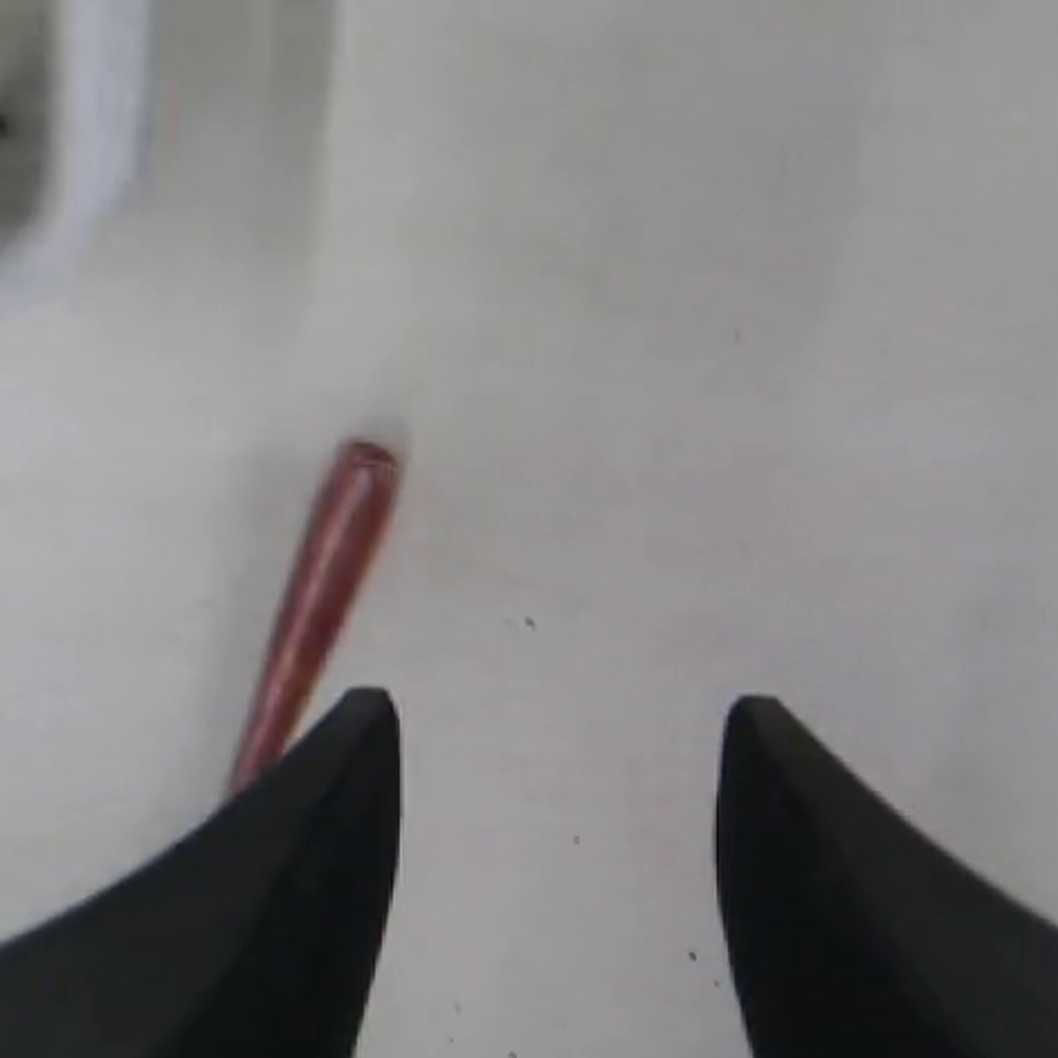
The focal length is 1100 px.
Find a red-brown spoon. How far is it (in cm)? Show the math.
Location: (342, 533)
Edge pixels: (281, 609), (338, 631)
Size in the image = sqrt((338 - 281)^2 + (631 - 609)^2) = 61 px
Physical size: about 1.3 cm
Distance from the camera = focal length * physical size / size in the image = 1100 * 1.3 / 61 = 23.4 cm
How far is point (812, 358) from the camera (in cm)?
23.9
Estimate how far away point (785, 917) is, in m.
0.094
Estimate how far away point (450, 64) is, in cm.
20.8
